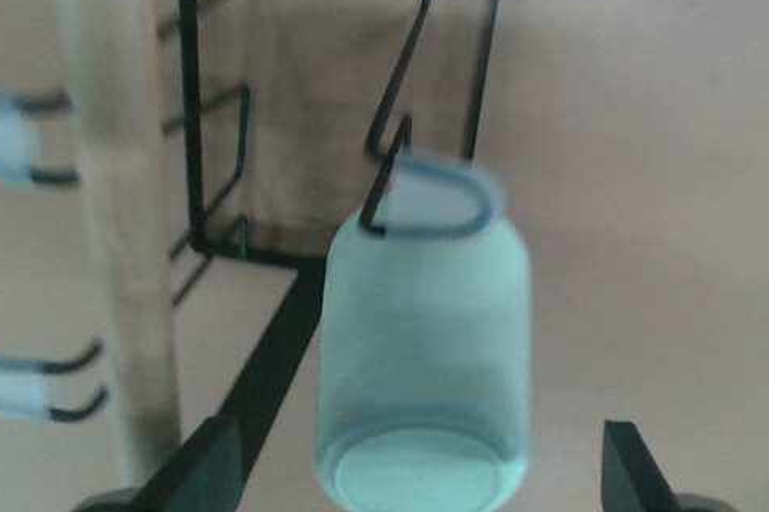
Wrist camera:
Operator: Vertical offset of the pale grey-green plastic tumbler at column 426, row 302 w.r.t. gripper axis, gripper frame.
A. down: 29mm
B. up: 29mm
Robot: B.
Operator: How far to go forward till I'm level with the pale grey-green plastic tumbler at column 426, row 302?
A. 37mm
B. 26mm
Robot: B.
